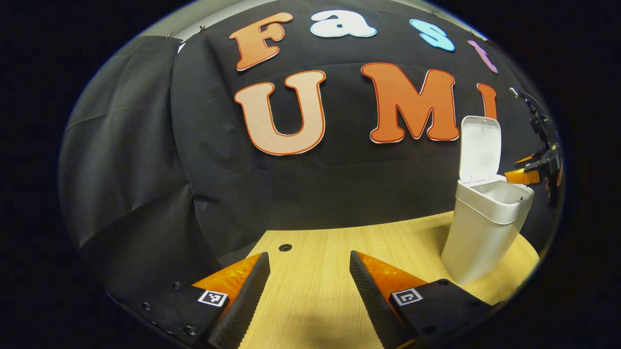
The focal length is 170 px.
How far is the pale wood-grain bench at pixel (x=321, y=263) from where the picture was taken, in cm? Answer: It's 48.1 cm away.
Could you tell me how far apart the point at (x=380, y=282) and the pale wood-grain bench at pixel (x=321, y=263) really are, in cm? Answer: 46.5 cm or so.
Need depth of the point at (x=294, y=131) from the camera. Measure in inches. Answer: Maybe 20.7 in.
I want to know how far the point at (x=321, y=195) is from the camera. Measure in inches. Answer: 24.0 in from the camera.
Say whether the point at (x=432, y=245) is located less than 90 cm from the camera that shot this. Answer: Yes.
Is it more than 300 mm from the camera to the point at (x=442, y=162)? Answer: Yes.
